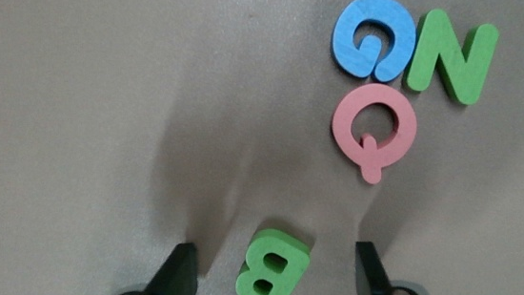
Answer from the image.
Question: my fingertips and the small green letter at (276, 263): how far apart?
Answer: The gap is 1.2 centimeters.

